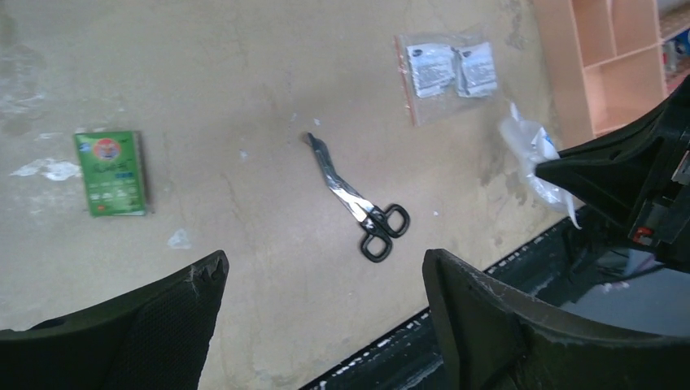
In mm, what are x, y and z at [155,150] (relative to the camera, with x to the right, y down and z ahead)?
(-147, -36, 263)

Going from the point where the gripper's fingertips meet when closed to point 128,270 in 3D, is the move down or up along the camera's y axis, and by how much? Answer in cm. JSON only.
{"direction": "down", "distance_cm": 3.0}

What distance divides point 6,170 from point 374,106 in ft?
0.924

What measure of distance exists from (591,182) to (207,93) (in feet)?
0.996

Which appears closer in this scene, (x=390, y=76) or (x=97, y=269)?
(x=97, y=269)

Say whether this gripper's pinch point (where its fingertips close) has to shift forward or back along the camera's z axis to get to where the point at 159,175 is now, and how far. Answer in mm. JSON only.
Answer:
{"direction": "forward", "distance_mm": 118}

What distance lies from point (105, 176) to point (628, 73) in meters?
0.548

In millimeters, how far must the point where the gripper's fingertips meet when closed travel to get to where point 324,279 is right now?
195

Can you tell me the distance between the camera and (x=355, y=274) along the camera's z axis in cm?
34.9

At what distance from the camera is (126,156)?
238mm

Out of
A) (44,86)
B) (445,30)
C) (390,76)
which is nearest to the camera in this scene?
(44,86)

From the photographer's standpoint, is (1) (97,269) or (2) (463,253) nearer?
(1) (97,269)

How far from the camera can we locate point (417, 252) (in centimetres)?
37.9

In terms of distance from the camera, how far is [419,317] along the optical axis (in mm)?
390

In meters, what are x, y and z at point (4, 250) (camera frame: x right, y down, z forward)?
(-0.230, 0.035, 0.231)

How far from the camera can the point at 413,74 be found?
1.157ft

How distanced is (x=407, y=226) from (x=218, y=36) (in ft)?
0.802

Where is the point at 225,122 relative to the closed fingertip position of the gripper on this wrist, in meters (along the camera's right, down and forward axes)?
(-0.093, -0.087, 0.134)

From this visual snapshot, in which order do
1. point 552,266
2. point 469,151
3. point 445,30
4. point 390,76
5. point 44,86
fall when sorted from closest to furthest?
point 44,86, point 390,76, point 445,30, point 469,151, point 552,266

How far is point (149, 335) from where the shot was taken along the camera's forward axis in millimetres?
91

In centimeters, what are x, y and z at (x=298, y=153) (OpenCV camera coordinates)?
(-4.6, -3.9, 31.1)

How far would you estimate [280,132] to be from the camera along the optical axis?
0.302 metres

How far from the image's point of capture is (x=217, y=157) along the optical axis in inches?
11.11

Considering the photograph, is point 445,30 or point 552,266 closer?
point 445,30

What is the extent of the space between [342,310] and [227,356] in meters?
0.112

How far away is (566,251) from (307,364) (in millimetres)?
382

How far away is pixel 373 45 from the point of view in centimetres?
33.2
